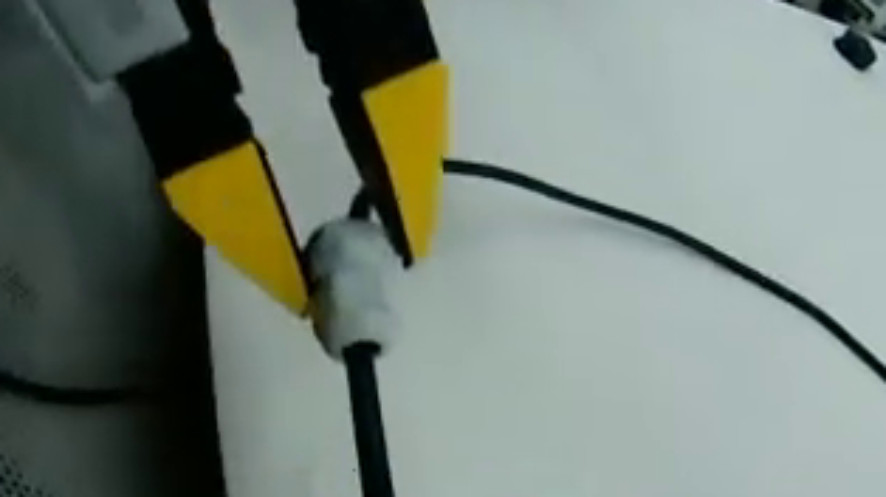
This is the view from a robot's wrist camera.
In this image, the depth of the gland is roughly 129 millimeters.
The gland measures 19 millimeters across.
